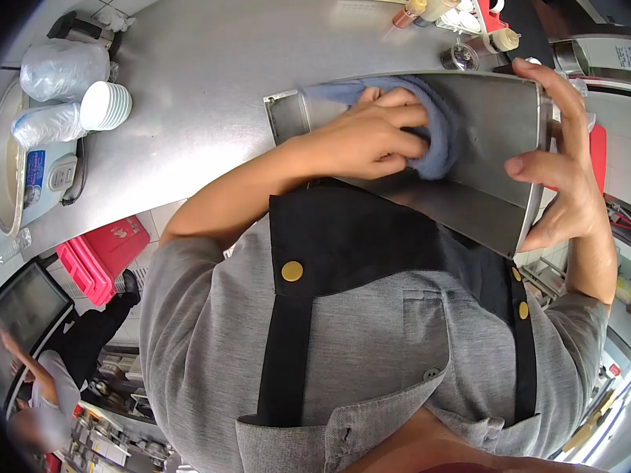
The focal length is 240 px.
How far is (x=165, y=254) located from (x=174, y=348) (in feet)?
0.40

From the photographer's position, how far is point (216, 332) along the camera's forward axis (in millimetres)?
149

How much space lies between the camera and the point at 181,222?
0.26m

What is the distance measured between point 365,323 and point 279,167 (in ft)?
0.61

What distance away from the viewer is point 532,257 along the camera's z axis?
5.834 ft

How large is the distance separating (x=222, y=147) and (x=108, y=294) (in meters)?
1.04

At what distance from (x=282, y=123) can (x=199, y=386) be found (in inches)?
17.77

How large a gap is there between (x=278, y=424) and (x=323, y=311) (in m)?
0.08

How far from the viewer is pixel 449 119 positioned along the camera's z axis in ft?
0.65

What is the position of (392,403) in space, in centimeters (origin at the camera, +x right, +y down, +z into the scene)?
(3.9, 8.9, 10.2)

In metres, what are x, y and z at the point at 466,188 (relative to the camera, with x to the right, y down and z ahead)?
(0.189, -0.062, 0.259)

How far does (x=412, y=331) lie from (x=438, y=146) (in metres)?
0.17

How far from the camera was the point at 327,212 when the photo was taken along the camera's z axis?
0.645 ft

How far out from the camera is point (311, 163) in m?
0.25

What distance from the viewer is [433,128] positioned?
190 millimetres

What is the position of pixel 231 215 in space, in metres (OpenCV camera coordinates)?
(-0.092, -0.023, 0.257)

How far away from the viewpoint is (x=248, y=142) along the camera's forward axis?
0.48 m

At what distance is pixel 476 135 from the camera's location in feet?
0.63
